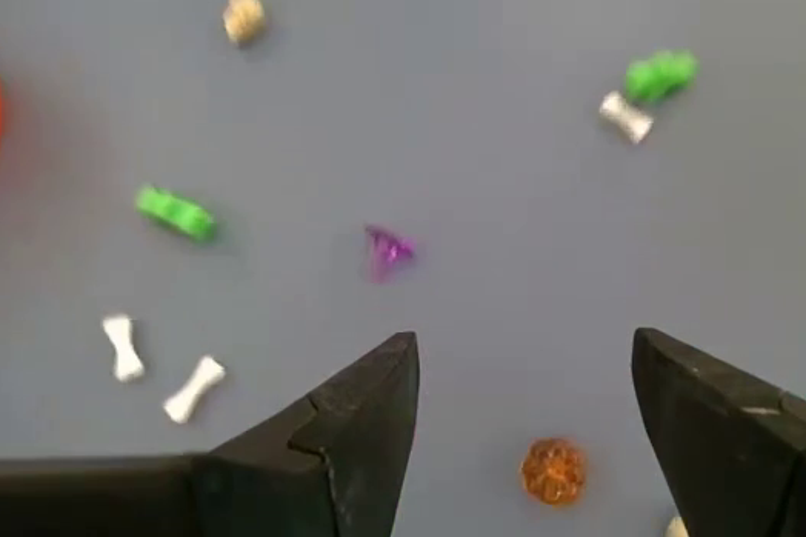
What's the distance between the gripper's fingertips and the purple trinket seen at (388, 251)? 11.6 cm.
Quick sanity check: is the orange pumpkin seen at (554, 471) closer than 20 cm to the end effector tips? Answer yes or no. Yes.
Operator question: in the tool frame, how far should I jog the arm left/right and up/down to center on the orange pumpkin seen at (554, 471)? Right by 1.7 cm, then down by 7.3 cm.
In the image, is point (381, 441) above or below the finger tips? Below.
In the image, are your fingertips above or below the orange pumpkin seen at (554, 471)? Above.
